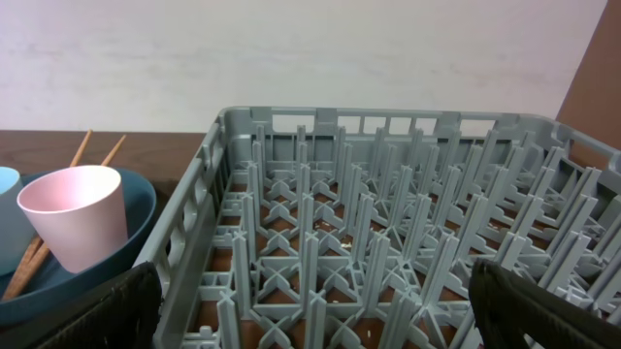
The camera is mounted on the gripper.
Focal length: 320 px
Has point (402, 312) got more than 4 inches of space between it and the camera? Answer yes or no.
Yes
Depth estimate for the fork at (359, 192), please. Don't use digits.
Not found
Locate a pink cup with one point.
(73, 218)
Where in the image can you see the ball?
No ball visible
